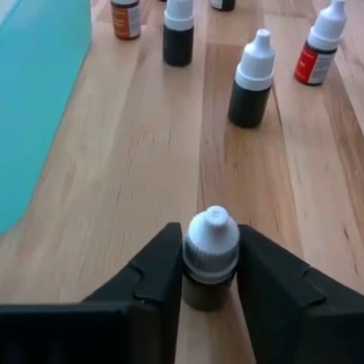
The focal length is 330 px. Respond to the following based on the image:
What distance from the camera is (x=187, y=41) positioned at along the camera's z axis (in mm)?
200

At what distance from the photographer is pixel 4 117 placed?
11.4cm

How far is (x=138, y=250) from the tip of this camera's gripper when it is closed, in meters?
0.038

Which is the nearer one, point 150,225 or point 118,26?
point 150,225

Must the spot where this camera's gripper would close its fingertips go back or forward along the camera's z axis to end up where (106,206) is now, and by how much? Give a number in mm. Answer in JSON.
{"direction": "forward", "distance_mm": 36}

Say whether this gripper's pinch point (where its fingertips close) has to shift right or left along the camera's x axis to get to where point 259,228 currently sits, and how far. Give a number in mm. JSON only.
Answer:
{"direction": "right", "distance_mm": 22}

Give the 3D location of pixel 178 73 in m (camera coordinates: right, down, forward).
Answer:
(-0.002, -0.068, 0.207)

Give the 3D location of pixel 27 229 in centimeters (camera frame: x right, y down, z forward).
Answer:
(-6.5, 2.0, 13.7)

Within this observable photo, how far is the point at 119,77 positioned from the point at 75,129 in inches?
1.98

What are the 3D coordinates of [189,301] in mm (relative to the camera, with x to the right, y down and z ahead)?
(3, 43, 116)

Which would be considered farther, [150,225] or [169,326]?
[150,225]

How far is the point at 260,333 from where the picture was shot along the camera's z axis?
0.271 ft

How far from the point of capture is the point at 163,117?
0.594 ft

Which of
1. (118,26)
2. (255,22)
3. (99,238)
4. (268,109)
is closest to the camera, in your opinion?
(99,238)

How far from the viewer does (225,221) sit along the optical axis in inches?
3.53

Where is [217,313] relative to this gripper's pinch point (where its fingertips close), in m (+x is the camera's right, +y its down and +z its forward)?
(0.001, 0.028, 0.009)

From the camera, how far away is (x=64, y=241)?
0.134m

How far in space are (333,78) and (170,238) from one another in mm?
177

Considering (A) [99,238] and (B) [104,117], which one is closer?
(A) [99,238]

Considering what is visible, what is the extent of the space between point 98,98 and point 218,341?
0.142 metres

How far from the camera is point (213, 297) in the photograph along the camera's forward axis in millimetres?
109

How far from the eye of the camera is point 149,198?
149mm

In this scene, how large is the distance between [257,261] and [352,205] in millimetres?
91

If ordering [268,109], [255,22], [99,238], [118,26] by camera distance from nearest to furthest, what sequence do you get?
[99,238], [268,109], [118,26], [255,22]

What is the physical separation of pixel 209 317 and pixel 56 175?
0.094 m

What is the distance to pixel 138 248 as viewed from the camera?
13.3 centimetres

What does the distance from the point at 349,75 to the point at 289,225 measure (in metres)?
0.130
